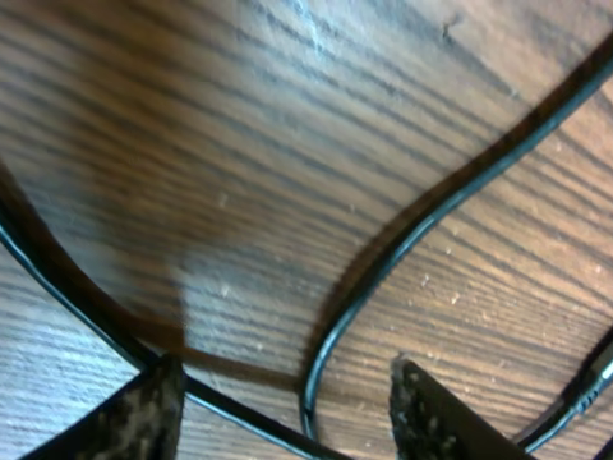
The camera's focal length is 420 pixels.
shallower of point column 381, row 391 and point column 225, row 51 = point column 225, row 51
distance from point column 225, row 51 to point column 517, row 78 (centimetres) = 6.7
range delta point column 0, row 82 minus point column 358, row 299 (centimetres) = -3.7
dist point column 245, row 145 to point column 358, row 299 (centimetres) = 4.9
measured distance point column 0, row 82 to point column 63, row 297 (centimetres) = 4.4
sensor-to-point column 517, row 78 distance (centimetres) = 9.7
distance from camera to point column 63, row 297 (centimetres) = 8.7
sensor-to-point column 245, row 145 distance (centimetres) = 8.6
